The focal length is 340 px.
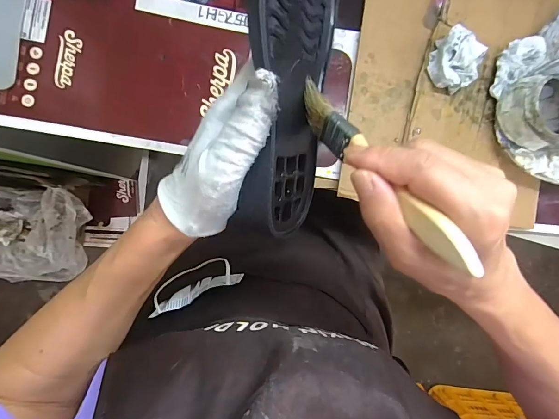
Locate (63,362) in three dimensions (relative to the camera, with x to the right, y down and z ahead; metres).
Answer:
(-0.154, 0.111, 0.262)

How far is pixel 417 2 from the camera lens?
0.389 meters

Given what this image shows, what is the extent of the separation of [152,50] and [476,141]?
384 millimetres

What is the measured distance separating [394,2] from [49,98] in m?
0.394

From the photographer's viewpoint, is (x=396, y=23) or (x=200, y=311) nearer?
(x=200, y=311)

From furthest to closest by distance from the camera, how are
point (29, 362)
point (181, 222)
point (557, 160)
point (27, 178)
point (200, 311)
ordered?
point (27, 178)
point (557, 160)
point (200, 311)
point (29, 362)
point (181, 222)

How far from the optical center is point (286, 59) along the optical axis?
0.205m

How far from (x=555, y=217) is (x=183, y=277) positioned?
46.7 cm

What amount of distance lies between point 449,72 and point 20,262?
1.032 meters

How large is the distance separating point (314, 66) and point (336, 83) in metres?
0.175

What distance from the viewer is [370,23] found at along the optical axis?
1.259 feet

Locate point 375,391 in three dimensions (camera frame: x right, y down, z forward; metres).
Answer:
(0.054, 0.102, 0.188)

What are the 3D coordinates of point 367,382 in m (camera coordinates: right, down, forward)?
(0.050, 0.097, 0.190)

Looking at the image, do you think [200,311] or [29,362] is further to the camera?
[200,311]

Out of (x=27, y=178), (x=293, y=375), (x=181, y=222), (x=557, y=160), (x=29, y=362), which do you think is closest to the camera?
(x=293, y=375)

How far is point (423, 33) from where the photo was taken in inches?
15.31

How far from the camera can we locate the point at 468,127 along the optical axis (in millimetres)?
389

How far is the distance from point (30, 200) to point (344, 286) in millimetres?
919

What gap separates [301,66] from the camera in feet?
0.714

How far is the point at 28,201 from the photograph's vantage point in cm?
96.1

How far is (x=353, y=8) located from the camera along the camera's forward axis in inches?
15.19

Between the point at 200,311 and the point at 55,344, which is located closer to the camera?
the point at 55,344

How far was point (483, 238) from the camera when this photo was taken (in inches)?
6.07
